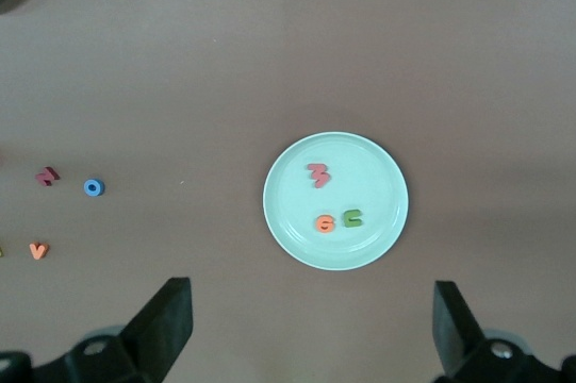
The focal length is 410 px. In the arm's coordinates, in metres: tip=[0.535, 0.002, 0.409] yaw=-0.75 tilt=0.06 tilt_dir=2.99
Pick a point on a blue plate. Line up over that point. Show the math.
Blue plate: pixel (334, 194)
Where the gripper would land: (347, 139)
Offset right in the picture ≈ -0.020 m
Offset up in the picture ≈ -0.080 m
Picture right, in the arm's axes = (cos(yaw), sin(yaw)) = (cos(-0.75), sin(-0.75)) = (0.732, -0.682)
Picture up, in the arm's axes = (-sin(yaw), cos(yaw)) = (0.682, 0.732)
Move = offset right · picture right + offset up · picture up = -0.020 · (0.732, -0.682) + (-0.080) · (0.682, 0.732) = (-0.069, -0.045) m
Goal = tip + move = (0.535, 0.002) + (-0.069, -0.045) = (0.466, -0.043) m
Length of the move = √((-0.069)² + (-0.045)²) = 0.082 m
Lined up before the move (within 0.02 m)? 0.082 ≥ 0.02, so no
